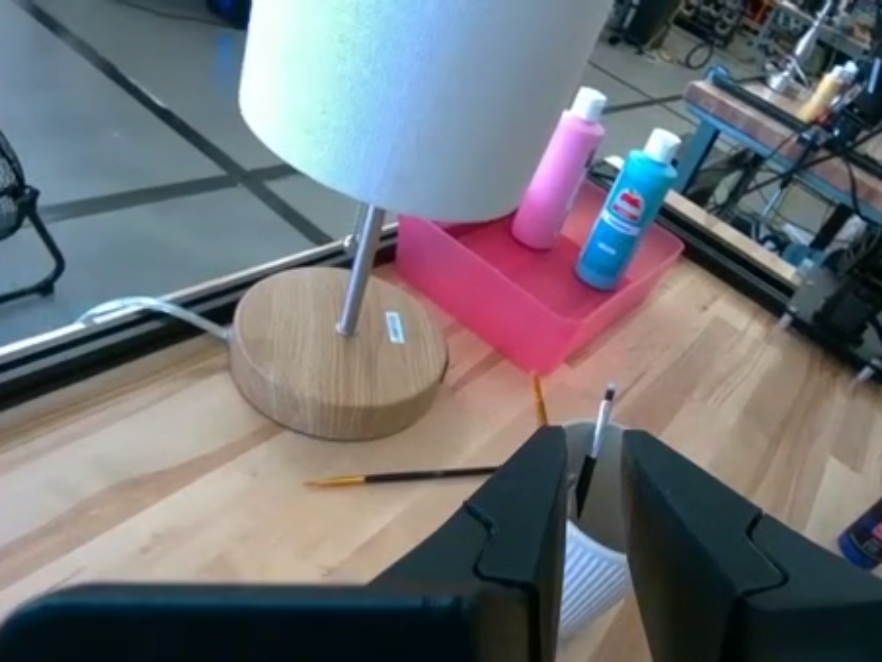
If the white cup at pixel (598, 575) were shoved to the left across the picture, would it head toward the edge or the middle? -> the middle
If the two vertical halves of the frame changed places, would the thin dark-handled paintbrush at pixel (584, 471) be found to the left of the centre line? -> yes
